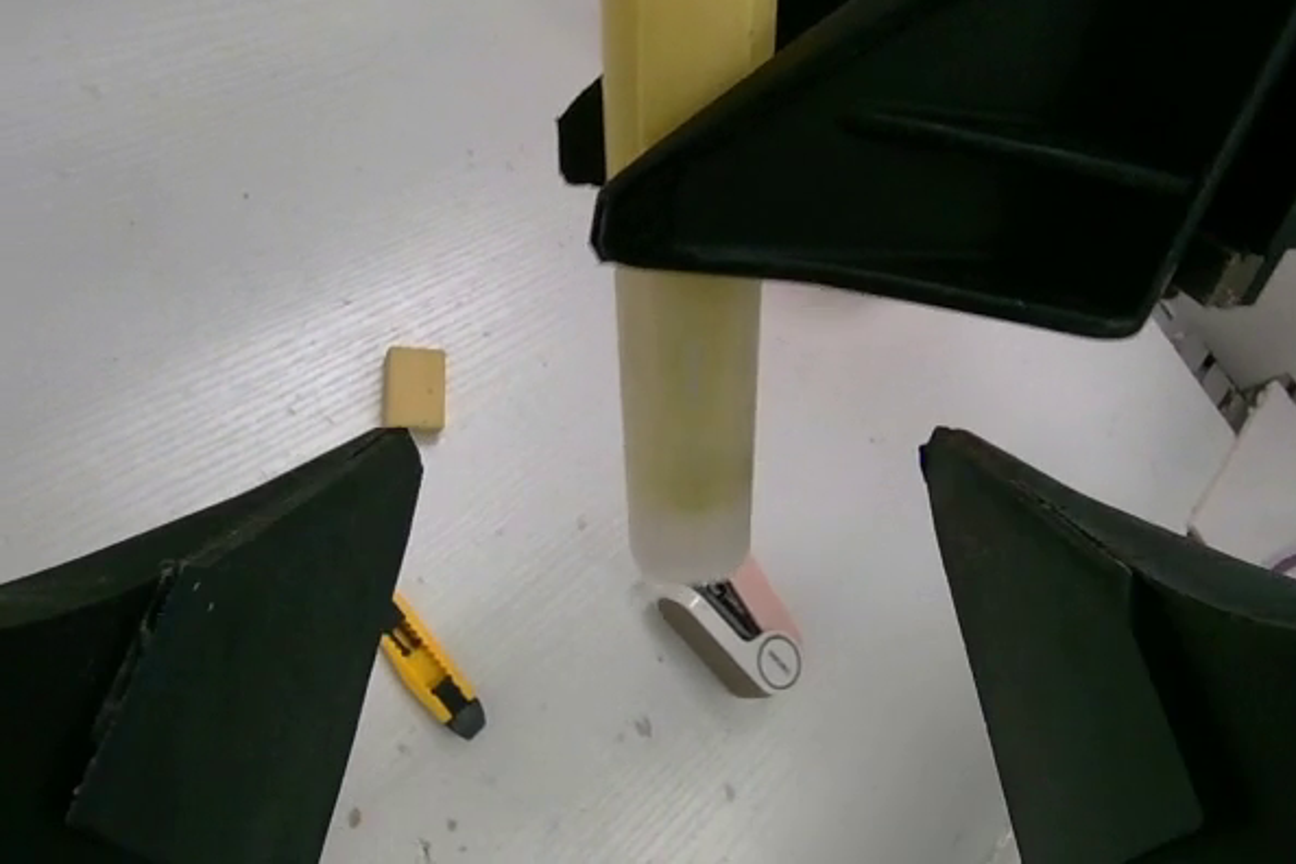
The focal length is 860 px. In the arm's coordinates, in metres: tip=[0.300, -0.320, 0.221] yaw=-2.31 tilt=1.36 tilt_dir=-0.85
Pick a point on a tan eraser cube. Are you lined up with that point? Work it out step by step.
Tan eraser cube: pixel (415, 372)
Where the gripper would land if lowered vertically: (670, 445)
Gap right in the picture ≈ -0.022 m
Gap up in the picture ≈ 0.088 m
Picture right, in the arm's axes = (cos(yaw), sin(yaw)) = (cos(-2.31), sin(-2.31)) = (-0.674, -0.739)
Picture up, in the arm's axes = (-sin(yaw), cos(yaw)) = (0.739, -0.674)
Move = gap right × picture right + gap up × picture up = -0.022 × (-0.674, -0.739) + 0.088 × (0.739, -0.674) = (0.080, -0.043) m
Goal = tip + move = (0.300, -0.320) + (0.080, -0.043) = (0.380, -0.363) m
Distance to move = √(0.080² + (-0.043)²) = 0.091 m
Lined up (within 0.02 m)? 0.091 ≥ 0.02, so no
